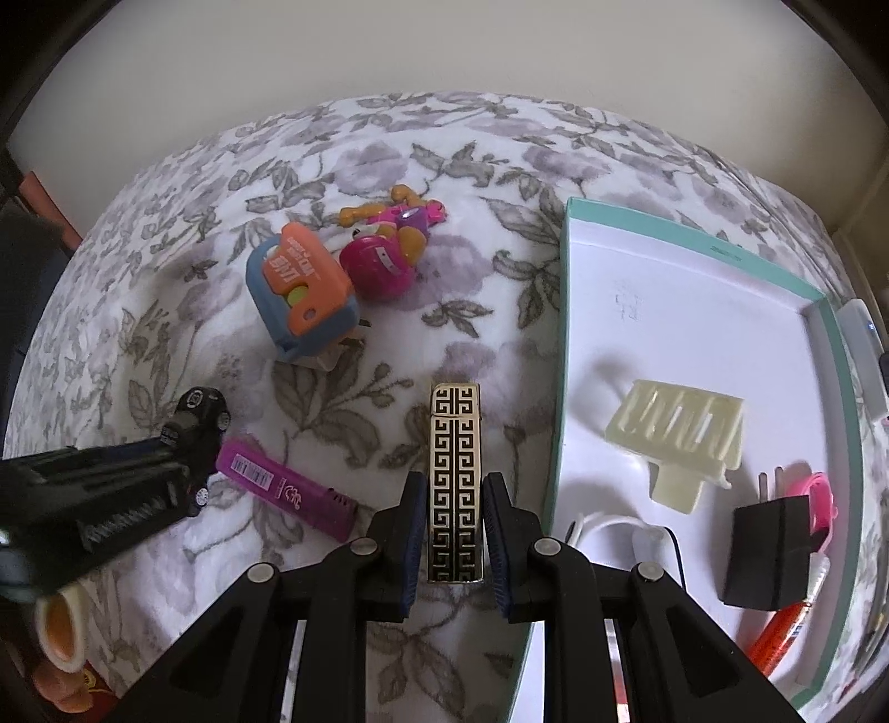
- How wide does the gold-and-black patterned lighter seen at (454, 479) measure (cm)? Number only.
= 1.8
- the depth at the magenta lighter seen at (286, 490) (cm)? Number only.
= 13.5
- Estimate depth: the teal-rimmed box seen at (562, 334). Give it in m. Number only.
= 0.139
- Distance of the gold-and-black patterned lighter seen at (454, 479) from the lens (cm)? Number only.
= 11.8
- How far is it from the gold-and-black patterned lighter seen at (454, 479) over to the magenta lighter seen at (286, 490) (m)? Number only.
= 0.077
